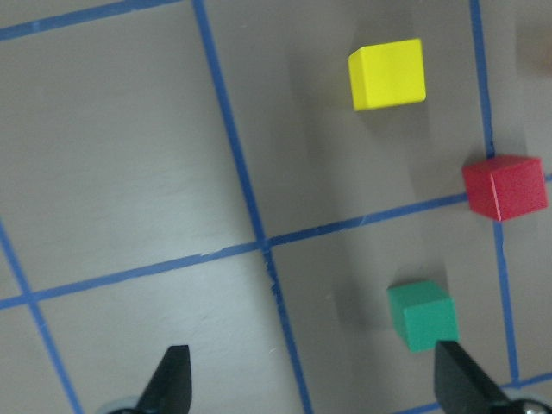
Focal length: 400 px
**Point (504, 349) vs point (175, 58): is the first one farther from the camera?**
yes

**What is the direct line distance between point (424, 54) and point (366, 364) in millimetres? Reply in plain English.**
Best guess: 351mm.

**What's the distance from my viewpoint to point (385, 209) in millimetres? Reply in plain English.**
435mm.

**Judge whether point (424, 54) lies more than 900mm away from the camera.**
no

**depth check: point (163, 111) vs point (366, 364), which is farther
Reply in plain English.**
Point (366, 364), it's more distant.

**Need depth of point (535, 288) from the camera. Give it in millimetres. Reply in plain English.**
Point (535, 288) sits about 468mm away.

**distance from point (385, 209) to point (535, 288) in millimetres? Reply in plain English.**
roughly 210mm

